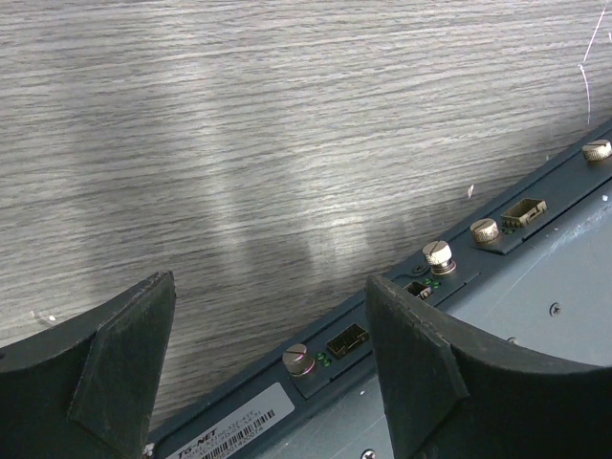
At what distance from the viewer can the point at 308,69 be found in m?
0.162

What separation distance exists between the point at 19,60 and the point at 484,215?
193 mm

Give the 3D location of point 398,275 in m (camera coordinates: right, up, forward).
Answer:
(0.039, -0.020, 0.180)

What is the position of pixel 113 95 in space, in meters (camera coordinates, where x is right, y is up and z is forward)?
(-0.067, 0.046, 0.138)

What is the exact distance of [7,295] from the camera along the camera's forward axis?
133 mm

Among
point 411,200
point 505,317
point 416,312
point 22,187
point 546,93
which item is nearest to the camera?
point 416,312

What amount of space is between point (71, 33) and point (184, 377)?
5.11 inches

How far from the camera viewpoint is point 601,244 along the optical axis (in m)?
0.170

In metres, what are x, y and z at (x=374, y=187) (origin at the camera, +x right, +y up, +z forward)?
(0.029, 0.018, 0.179)

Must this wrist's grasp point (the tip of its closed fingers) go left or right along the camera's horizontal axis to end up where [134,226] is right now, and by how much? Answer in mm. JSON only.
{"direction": "left", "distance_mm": 48}

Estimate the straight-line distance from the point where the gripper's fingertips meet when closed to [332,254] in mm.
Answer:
38

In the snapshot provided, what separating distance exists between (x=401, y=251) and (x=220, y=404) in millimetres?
100

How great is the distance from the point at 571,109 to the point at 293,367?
18.7 centimetres

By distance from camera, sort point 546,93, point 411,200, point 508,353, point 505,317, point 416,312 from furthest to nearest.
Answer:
point 546,93
point 411,200
point 505,317
point 416,312
point 508,353

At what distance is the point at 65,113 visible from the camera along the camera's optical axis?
0.133 metres

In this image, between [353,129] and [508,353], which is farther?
[353,129]

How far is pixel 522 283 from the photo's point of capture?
0.158 meters

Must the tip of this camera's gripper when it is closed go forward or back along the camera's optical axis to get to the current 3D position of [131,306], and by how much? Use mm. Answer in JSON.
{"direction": "back", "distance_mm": 45}

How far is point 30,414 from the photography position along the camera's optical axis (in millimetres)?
59

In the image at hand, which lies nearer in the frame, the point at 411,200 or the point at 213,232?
the point at 213,232

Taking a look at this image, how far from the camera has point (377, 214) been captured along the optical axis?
182mm

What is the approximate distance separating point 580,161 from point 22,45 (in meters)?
0.231

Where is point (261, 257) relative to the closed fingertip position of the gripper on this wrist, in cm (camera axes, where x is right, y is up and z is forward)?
(-0.4, 0.7, 1.6)

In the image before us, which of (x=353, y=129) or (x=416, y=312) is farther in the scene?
(x=353, y=129)

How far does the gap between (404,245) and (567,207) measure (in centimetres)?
6.4

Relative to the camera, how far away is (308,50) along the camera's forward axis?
0.530ft

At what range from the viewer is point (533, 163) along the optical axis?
0.689ft
